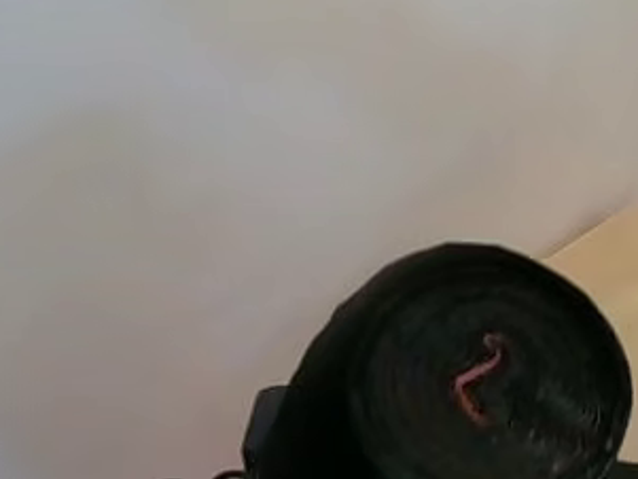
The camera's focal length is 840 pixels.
Can you tell how far the spot at pixel (162, 287) is from the camera? Round it. Reply in plain English. From where the picture was taken, the spot at pixel (162, 287) is about 27 cm away.
I'd like the distance from the camera to the spot at pixel (58, 416). Round it. Reply in plain English. In this image, the depth of the spot at pixel (58, 416) is roughly 26 cm.
Work out how far the spot at pixel (490, 450) is from the spot at pixel (596, 172). Round it. Reply in plain English. The estimated distance from the spot at pixel (596, 172) to the spot at pixel (490, 450) is 43 cm.
Estimate the camera's range to the spot at pixel (490, 450). Round it. Reply in plain English. The range from the camera to the spot at pixel (490, 450) is 11 cm.
Which is farther out, the spot at pixel (596, 172) or the spot at pixel (388, 20)? Reply in plain English. Comparing the spot at pixel (388, 20) and the spot at pixel (596, 172), the more distant object is the spot at pixel (596, 172).
